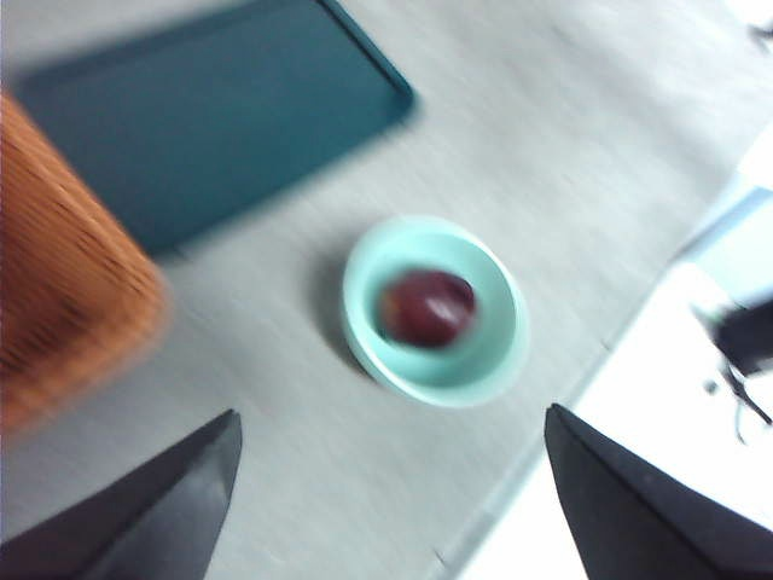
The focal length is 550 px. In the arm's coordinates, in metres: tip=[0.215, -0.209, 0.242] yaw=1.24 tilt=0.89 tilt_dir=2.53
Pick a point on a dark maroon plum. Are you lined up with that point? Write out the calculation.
Dark maroon plum: at (425, 307)
Going straight down, the gripper lands at: (270, 519)
Offset right in the image ≈ 0.074 m
Offset up in the image ≈ 0.117 m
Image right, in the arm's axes = (cos(yaw), sin(yaw)) = (cos(1.24), sin(1.24)) = (0.325, 0.946)
Image up, in the arm's axes = (-sin(yaw), cos(yaw)) = (-0.946, 0.325)
Move = offset right · image right + offset up · image up = 0.074 · (0.325, 0.946) + 0.117 · (-0.946, 0.325) = (-0.087, 0.108) m
Target = tip + move = (0.215, -0.209) + (-0.087, 0.108) = (0.128, -0.101) m
Distance to move = √((-0.087)² + 0.108²) = 0.139 m
Lined up (within 0.02 m)? 0.139 ≥ 0.02, so no
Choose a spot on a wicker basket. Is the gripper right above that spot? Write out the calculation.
Wicker basket: at (81, 293)
Going straight down, the gripper lands at: (270, 519)
Offset right in the image ≈ -0.114 m
Offset up in the image ≈ 0.106 m
Image right, in the arm's axes = (cos(yaw), sin(yaw)) = (cos(1.24), sin(1.24)) = (0.325, 0.946)
Image up, in the arm's axes = (-sin(yaw), cos(yaw)) = (-0.946, 0.325)
Move = offset right · image right + offset up · image up = -0.114 · (0.325, 0.946) + 0.106 · (-0.946, 0.325) = (-0.137, -0.073) m
Target = tip + move = (0.215, -0.209) + (-0.137, -0.073) = (0.078, -0.282) m
Distance to move = √((-0.137)² + (-0.073)²) = 0.155 m
Lined up (within 0.02 m)? 0.155 ≥ 0.02, so no
